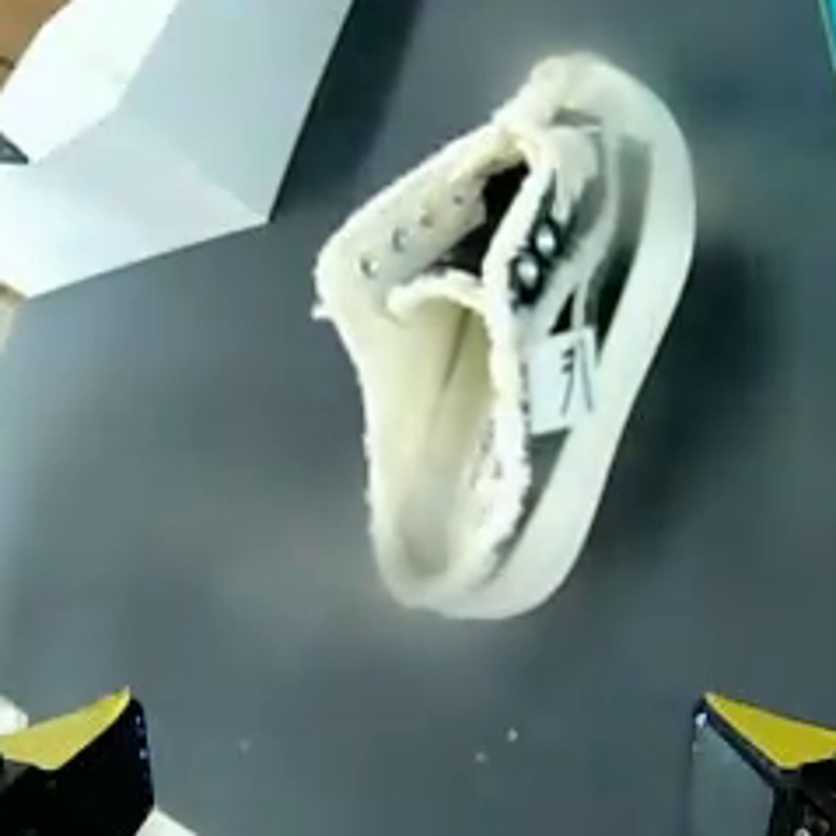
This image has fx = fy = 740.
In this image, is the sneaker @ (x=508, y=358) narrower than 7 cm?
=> No
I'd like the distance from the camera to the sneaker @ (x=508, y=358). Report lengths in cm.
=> Approximately 24.4 cm.
